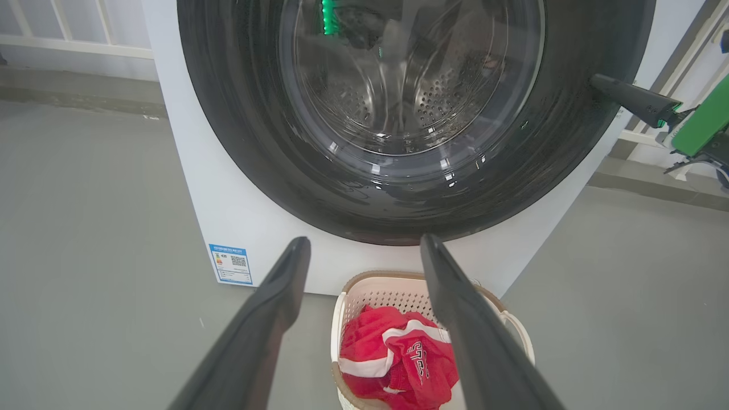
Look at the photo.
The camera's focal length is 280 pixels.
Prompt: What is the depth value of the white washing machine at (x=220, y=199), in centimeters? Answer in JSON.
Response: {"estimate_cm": 44.7}

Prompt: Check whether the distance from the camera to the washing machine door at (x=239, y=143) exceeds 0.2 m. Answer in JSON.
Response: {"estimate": true}

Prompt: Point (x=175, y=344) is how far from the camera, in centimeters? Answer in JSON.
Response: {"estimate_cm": 46.4}

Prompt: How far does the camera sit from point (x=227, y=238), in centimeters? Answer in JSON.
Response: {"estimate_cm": 50.0}

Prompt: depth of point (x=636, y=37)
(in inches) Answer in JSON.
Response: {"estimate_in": 10.6}

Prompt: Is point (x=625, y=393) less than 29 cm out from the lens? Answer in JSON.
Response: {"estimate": false}

